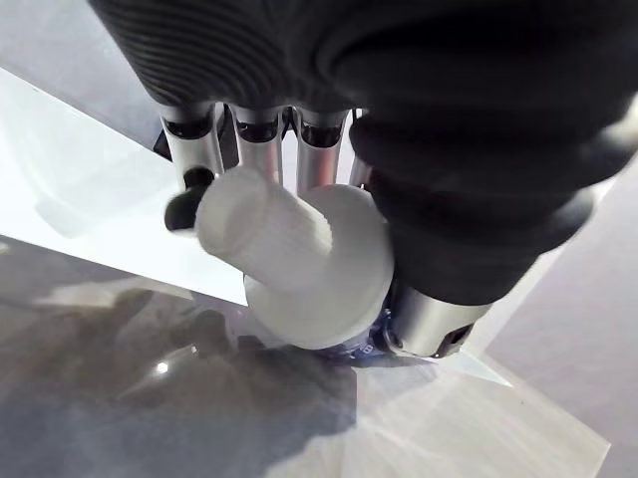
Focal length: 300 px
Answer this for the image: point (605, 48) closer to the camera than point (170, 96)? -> Yes
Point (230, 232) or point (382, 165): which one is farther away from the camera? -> Point (230, 232)
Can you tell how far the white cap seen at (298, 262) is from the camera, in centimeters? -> 8.8 centimetres
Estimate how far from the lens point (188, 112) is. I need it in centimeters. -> 10.7 centimetres
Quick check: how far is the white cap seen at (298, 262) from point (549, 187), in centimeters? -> 6.1 centimetres
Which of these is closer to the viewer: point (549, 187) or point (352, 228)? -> Point (549, 187)
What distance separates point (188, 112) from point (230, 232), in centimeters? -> 5.6 centimetres
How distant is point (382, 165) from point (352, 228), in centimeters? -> 2.6 centimetres
